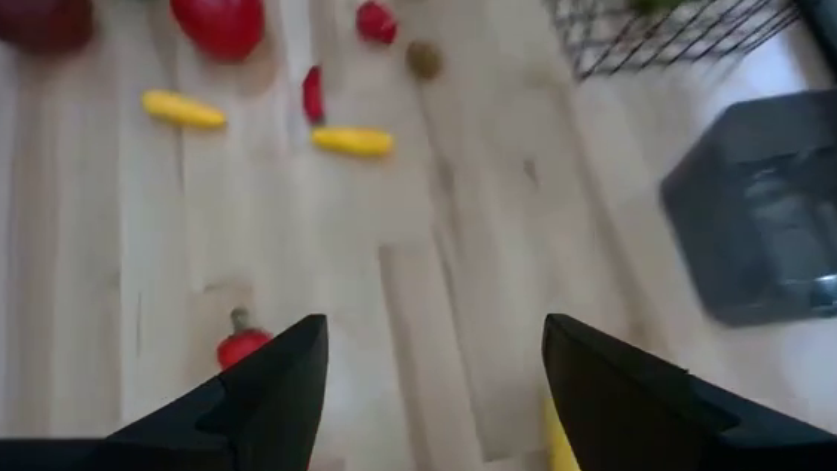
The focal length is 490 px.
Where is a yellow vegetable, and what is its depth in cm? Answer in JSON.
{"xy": [168, 106], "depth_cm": 35.8}
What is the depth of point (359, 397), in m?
0.315
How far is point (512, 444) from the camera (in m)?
0.309
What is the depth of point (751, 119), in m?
0.317
